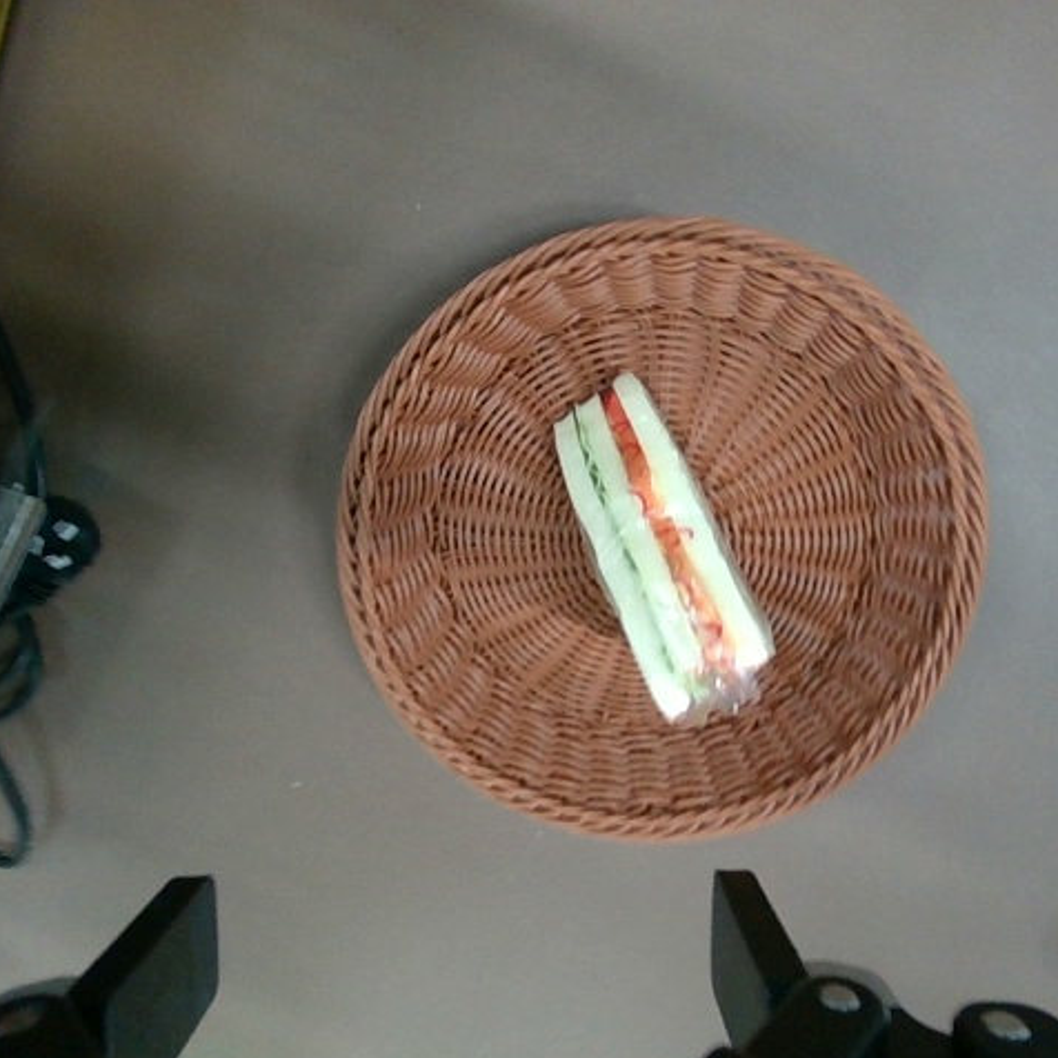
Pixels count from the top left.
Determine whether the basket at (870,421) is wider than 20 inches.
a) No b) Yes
a)
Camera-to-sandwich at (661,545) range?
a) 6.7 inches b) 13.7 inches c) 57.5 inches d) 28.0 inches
b)
